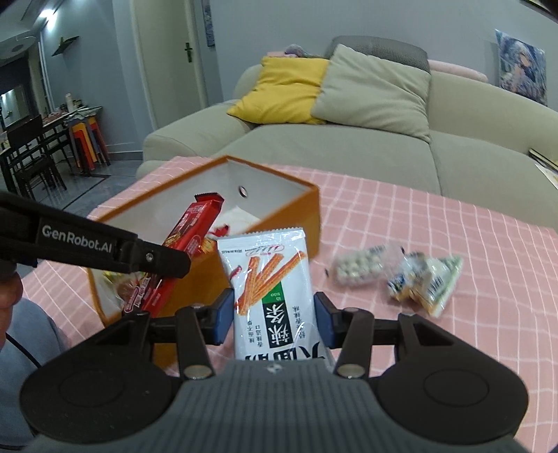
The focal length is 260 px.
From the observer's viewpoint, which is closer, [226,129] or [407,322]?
[407,322]

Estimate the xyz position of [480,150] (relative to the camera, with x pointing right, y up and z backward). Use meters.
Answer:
(0.735, 0.307, -0.686)

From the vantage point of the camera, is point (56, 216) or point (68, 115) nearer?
point (56, 216)

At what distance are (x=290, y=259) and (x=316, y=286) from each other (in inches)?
8.11

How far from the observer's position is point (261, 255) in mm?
151

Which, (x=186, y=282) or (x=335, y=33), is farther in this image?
(x=335, y=33)

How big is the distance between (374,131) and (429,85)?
16.92 inches

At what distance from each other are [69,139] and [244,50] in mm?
2330

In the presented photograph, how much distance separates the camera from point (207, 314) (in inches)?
3.88

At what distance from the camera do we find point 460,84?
79.7 centimetres

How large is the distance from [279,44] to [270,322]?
1.52 m

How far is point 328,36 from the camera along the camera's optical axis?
1.04 m

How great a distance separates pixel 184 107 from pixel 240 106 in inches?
72.52

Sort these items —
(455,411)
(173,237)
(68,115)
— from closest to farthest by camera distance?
(455,411), (173,237), (68,115)

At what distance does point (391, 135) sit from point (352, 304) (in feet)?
2.29

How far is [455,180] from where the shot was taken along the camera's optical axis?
543 millimetres

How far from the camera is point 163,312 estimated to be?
22.2 centimetres

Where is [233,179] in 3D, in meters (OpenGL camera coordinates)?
(-0.078, 0.103, -0.465)

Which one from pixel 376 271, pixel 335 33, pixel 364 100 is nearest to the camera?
pixel 376 271

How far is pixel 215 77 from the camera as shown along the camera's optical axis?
7.821 ft

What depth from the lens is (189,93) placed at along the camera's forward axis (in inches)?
95.08

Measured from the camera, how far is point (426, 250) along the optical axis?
36.5 cm

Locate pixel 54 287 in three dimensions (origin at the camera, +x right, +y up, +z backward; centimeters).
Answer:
(-43.5, -10.2, -36.6)
